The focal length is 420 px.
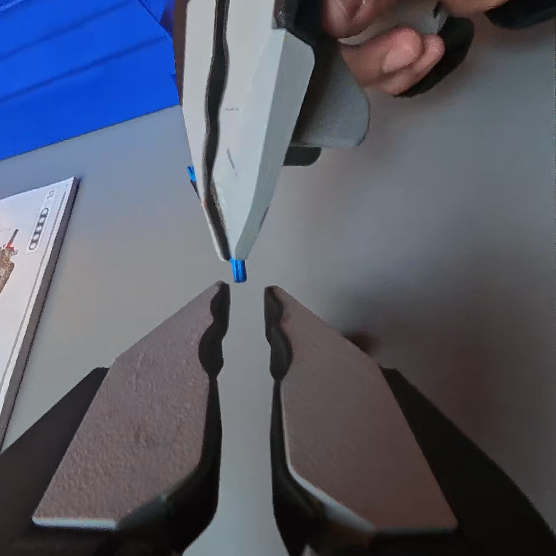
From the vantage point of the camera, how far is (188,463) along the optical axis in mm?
68

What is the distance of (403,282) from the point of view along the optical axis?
0.657 ft

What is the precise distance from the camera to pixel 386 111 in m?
0.26

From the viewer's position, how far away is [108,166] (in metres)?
0.33

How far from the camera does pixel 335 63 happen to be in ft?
0.50

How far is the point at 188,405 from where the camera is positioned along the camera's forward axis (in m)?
0.08

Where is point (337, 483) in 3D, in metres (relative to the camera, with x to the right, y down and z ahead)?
(0.010, 0.035, 0.067)

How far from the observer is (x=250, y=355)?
20.4cm

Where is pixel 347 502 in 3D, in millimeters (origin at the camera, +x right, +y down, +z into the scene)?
(11, 36, 64)

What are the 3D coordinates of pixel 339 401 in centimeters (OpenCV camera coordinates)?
(1.2, 2.6, 8.5)

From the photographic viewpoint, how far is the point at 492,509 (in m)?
0.07

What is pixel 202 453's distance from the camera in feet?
0.23
